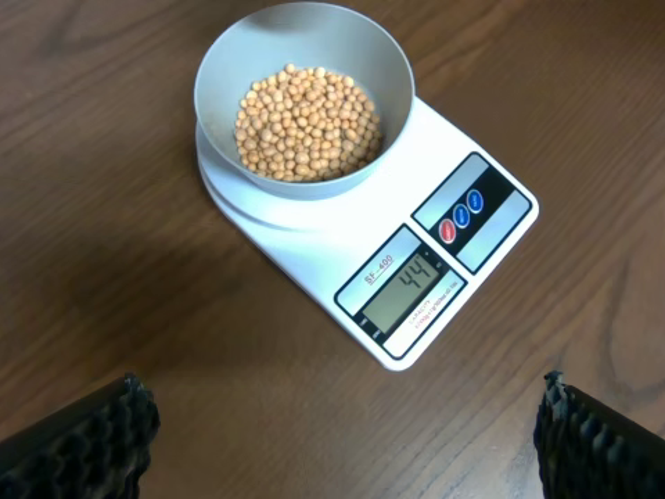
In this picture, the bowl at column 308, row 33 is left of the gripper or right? Left
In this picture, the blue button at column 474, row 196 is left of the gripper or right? Right
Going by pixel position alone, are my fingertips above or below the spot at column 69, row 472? Above
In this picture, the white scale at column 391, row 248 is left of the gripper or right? Right
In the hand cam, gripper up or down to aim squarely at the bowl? Up
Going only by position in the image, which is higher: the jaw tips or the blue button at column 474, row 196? The blue button at column 474, row 196
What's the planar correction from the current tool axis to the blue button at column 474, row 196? Right 83 mm, down 27 mm
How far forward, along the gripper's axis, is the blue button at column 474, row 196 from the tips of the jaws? 214 mm
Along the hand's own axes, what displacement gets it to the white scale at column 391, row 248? Right 26 mm, down 52 mm, forward 184 mm
